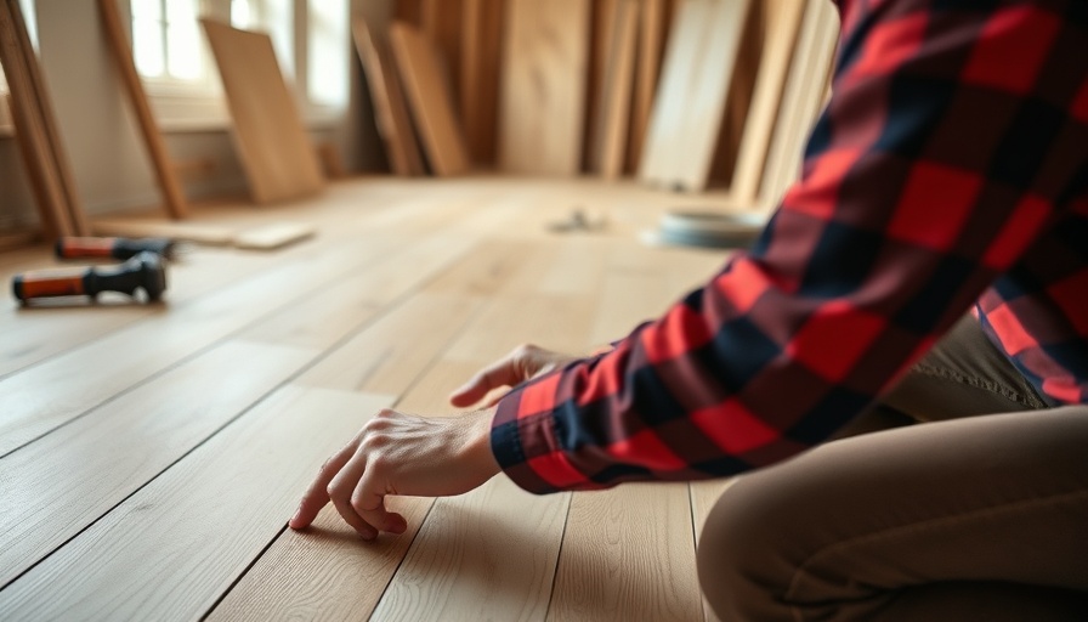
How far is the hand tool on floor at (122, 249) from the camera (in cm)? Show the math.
Edge pixels: (55, 247), (172, 249)
Physical size: about 31.1 cm
Size in the image = sqrt((172 - 55)^2 + (249 - 247)^2) = 117 px
Focal length: about 840 px
Depth = focal length * physical size / size in the image = 840 * 31.1 / 117 = 223.3 cm
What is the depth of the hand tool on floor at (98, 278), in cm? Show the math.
Edge pixels: (11, 280), (167, 276)
Physical size: about 34.4 cm
Size in the image = sqrt((167 - 11)^2 + (280 - 276)^2) = 156 px
Depth = focal length * physical size / size in the image = 840 * 34.4 / 156 = 185.2 cm
